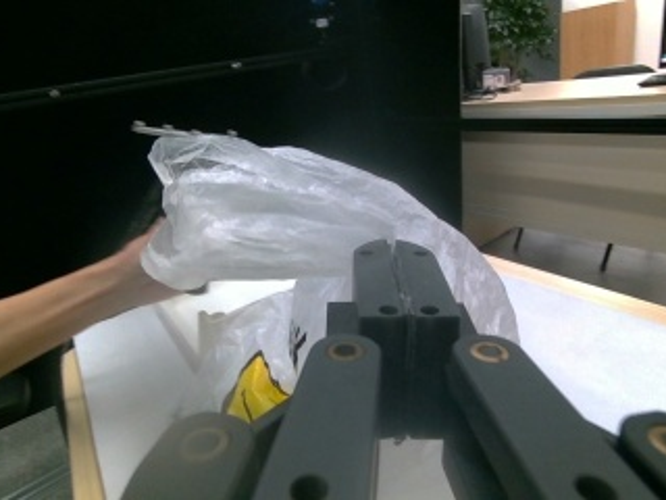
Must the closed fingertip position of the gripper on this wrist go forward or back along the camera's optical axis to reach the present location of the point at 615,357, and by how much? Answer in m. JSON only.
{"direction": "forward", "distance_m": 0.301}

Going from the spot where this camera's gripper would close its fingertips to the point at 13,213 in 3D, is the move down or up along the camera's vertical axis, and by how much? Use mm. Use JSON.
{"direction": "up", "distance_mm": 95}

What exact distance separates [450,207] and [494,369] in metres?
1.533

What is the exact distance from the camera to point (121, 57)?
3.810 feet

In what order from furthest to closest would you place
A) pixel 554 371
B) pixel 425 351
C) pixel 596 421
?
pixel 554 371 > pixel 596 421 > pixel 425 351

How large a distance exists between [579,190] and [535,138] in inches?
9.30

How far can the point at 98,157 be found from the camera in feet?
3.882

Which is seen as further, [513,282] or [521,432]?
[513,282]

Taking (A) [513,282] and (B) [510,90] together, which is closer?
(A) [513,282]

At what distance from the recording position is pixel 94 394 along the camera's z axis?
51.9cm

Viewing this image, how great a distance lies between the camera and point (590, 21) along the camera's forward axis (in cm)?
237.3

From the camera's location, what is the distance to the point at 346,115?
1.515 metres

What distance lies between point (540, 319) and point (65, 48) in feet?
3.930

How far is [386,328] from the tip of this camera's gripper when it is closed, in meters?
0.032

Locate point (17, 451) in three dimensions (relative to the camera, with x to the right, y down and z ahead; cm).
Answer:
(-98.0, 62.6, 143.4)

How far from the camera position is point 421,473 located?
13.06 inches

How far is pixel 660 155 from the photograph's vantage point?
128.9cm

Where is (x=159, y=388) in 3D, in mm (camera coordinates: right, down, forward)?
(-191, 153, 504)

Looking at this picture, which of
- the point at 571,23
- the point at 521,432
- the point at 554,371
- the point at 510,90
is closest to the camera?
the point at 521,432

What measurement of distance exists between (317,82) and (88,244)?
0.835 metres

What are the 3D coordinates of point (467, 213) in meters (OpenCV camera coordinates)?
(0.583, -0.158, 1.941)

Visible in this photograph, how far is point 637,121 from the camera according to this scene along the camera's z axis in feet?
3.359

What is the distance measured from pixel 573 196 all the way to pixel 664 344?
1.271m

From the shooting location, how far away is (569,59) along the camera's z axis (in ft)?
8.253

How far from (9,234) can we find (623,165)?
1.730m

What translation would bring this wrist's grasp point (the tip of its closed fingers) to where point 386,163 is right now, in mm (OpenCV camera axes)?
(169, -300, 1425)
